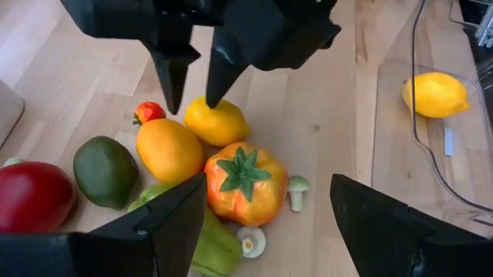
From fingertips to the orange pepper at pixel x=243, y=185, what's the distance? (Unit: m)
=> 0.107 metres
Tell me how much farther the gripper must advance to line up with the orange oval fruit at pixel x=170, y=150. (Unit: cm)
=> 11.6 centimetres
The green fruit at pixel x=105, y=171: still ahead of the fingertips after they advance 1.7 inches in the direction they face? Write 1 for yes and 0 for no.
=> 1
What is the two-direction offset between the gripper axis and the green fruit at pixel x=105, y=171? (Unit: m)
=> Left 0.141 metres; down 0.048 metres
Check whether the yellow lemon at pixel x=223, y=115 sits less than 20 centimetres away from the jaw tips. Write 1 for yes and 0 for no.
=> 1
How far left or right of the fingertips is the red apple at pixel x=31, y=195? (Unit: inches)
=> Left 7.6 inches
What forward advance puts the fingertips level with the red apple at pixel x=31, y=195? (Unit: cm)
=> 8.2 centimetres
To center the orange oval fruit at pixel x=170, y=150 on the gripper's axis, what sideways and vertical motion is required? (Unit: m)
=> Left 0.083 metres; down 0.031 metres
